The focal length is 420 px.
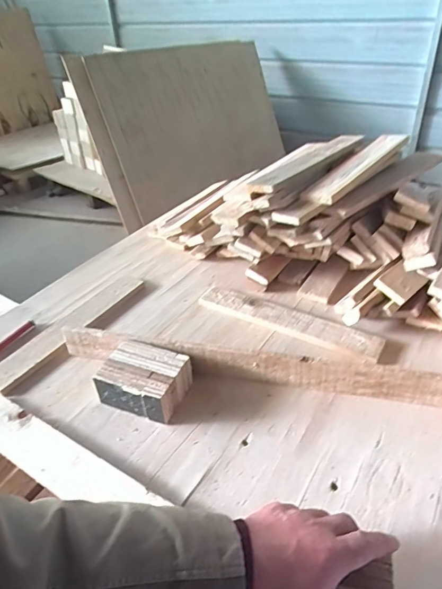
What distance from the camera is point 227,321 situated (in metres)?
0.81

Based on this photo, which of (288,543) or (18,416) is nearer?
(288,543)

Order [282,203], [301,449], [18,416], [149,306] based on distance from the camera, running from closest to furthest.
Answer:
[301,449] → [18,416] → [282,203] → [149,306]

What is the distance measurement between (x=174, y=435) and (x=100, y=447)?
10.6 centimetres

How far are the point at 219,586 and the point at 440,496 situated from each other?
325mm

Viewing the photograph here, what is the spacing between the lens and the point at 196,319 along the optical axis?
0.83m

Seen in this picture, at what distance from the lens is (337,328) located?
757mm

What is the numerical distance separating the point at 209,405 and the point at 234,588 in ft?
1.07

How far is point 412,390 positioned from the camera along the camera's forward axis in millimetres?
610

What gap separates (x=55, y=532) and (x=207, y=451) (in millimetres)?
287

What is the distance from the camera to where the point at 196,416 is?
0.63 meters

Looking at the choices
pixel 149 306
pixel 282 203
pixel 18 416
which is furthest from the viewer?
pixel 149 306

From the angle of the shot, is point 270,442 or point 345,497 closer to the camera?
point 345,497

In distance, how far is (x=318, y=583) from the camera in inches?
13.41

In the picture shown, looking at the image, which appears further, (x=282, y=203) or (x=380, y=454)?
(x=282, y=203)

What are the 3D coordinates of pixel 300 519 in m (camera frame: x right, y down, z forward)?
(0.074, 0.208, 0.388)

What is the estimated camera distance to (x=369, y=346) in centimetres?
71.5

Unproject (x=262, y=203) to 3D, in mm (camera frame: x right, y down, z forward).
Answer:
(73, -161, 742)

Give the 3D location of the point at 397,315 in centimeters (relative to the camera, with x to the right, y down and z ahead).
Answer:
(31.7, 3.9, 75.7)

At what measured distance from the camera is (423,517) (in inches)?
19.38

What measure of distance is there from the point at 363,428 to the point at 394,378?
0.279 feet

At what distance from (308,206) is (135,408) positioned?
45.3cm

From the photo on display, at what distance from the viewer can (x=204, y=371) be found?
27.05 inches
